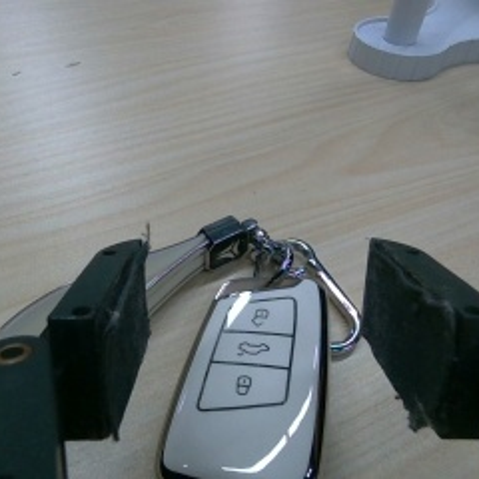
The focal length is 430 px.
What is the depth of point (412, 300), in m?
0.08
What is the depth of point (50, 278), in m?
0.15
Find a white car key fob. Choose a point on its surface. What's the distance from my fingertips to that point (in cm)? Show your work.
Where the fingertips would meet: pixel (258, 268), depth ≈ 11.4 cm
White car key fob: pixel (246, 416), depth ≈ 10.4 cm
Forward = object depth - fingertip depth = 10.4 - 11.4 = -1.0 cm
Right of the fingertips ≈ -0.4 cm
Down from the fingertips ≈ 3.5 cm
Distance = √(forward² + right² + down²) = √((-1.0)² + (-0.4)² + 3.5²) = 3.7 cm
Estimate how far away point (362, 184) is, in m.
0.20
